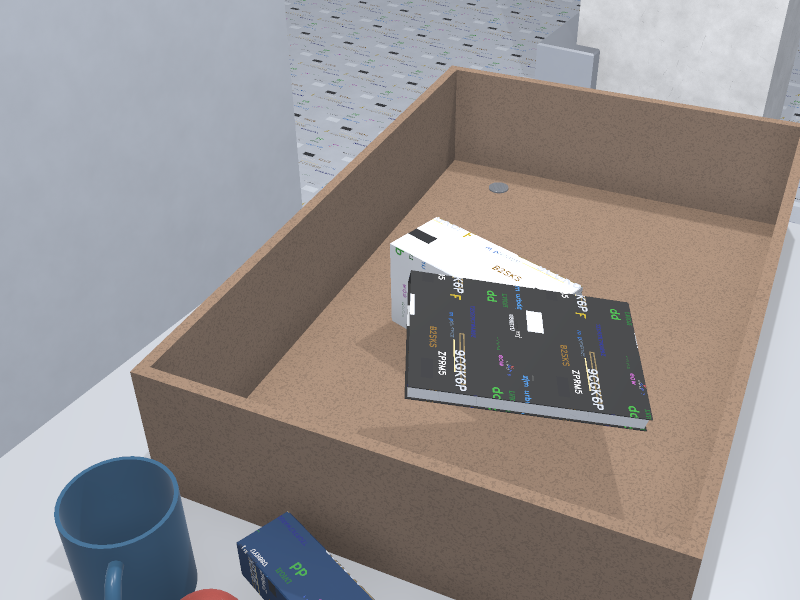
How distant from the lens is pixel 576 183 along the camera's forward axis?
1.116 m

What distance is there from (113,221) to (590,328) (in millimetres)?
635

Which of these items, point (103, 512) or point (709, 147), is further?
point (709, 147)

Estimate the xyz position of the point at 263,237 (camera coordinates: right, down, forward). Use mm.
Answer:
(-202, -93, 1408)

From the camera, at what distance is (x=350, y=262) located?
0.957 meters

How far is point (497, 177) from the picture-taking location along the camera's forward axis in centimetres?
113.3

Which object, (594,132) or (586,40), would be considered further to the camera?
(586,40)

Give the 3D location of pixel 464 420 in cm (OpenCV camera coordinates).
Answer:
(5.4, 10.1, 79.8)

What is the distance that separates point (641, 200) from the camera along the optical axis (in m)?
1.085

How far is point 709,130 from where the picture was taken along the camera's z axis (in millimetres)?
1012

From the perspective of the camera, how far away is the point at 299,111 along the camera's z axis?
2.858 m

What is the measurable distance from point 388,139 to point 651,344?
33.2cm

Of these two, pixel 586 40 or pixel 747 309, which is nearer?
pixel 747 309

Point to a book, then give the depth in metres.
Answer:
[523, 352], 0.714 metres

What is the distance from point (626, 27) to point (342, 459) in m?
1.763

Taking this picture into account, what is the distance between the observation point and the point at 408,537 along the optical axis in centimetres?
64.3

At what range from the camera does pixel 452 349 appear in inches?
27.69

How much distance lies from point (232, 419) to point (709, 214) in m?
0.638
